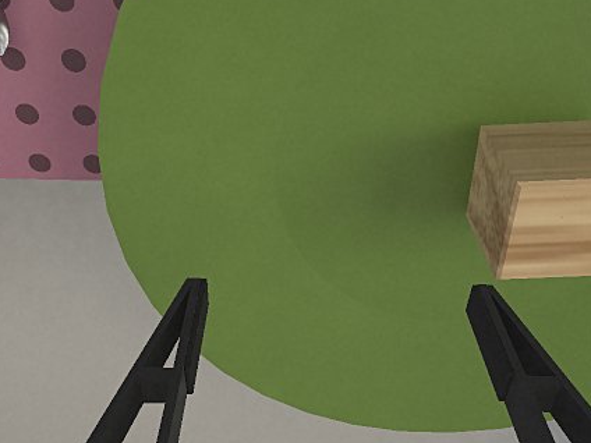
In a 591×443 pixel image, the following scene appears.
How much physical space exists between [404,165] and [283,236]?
0.052 metres

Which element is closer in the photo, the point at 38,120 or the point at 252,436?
the point at 38,120

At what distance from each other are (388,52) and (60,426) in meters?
0.249

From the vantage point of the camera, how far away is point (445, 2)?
16.3 centimetres

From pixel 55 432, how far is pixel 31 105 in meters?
0.190

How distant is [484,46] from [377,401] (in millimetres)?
159

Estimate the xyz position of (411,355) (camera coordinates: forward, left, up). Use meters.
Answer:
(0.248, -0.051, -0.059)

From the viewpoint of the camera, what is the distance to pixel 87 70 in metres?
0.177

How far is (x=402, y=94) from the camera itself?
18.0 cm

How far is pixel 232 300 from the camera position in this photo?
0.219 meters

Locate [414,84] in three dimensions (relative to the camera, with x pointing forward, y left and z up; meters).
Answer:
(0.178, -0.038, 0.044)

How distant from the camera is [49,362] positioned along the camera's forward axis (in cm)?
26.1

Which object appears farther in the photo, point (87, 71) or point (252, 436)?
point (252, 436)

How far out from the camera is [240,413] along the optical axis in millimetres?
287

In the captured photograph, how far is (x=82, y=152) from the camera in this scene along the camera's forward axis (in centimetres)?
19.5

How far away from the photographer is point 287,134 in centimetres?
18.7
